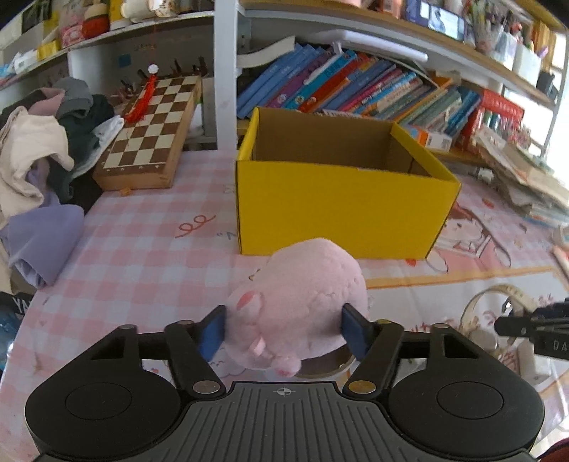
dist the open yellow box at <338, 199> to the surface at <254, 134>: 16.1 centimeters.
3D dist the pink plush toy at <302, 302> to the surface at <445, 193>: 21.5 centimeters.
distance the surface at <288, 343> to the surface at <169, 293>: 17.6 centimeters.
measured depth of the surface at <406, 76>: 48.2 centimeters.
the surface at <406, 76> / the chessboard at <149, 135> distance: 56.3 centimeters.
